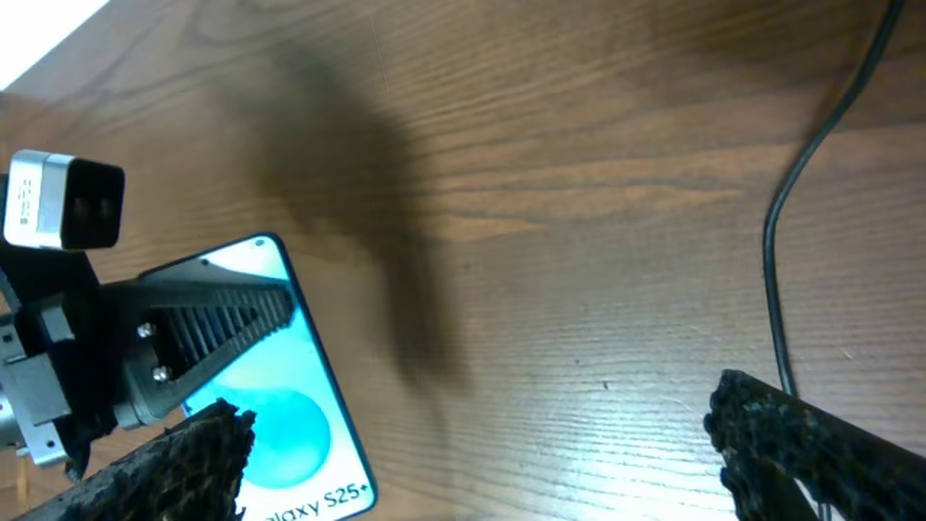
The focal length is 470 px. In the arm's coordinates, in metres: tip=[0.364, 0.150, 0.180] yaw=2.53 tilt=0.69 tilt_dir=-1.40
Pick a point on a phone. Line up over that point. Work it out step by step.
Phone: at (310, 482)
Going straight down, the gripper lands at: (634, 335)
Gap right in the picture ~ -0.141 m
Gap up in the picture ~ -0.076 m
Picture right, in the arm's axes = (cos(yaw), sin(yaw)) = (cos(2.53), sin(2.53)) = (-0.819, 0.574)
Picture up, in the arm's axes = (-sin(yaw), cos(yaw)) = (-0.574, -0.819)
Move = gap right * picture right + gap up * picture up = -0.141 * (-0.819, 0.574) + (-0.076) * (-0.574, -0.819) = (0.159, -0.019) m
New position = tip + move = (0.364, 0.150) + (0.159, -0.019) = (0.523, 0.131) m
Length of the move = sqrt(0.159**2 + (-0.019)**2) = 0.160 m
Lined up before moving (within 0.02 m)? 0.160 >= 0.02, so no
